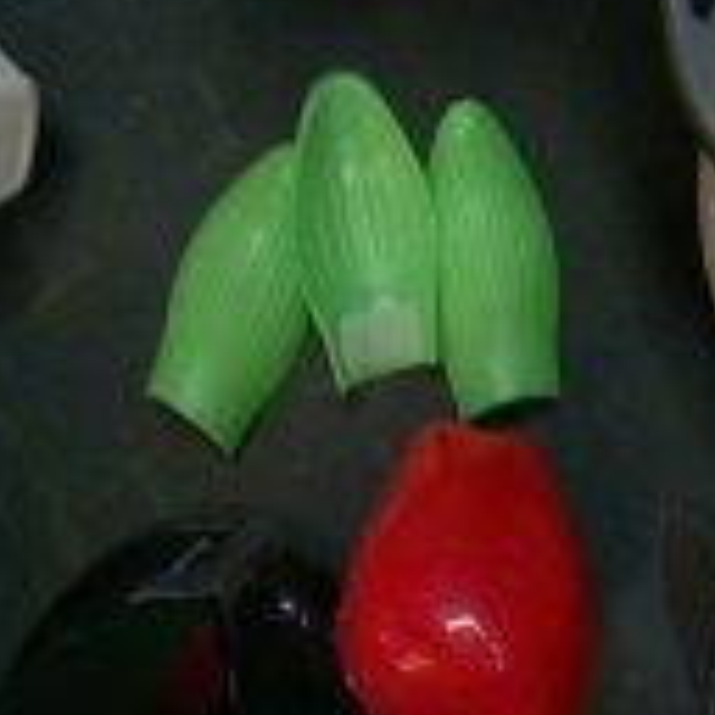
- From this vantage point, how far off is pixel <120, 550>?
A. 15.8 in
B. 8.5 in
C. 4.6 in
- B.
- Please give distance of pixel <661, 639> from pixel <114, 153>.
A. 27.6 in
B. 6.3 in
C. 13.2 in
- B.
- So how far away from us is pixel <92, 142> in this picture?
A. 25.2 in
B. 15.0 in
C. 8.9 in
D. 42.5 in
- C.
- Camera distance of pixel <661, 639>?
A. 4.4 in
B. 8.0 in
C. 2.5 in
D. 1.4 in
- B.
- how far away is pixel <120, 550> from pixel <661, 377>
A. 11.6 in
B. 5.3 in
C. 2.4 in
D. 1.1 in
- B.
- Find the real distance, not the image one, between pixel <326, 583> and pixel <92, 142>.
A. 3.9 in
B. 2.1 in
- A.
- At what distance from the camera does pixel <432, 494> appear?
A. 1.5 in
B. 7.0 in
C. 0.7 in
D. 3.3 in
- B.
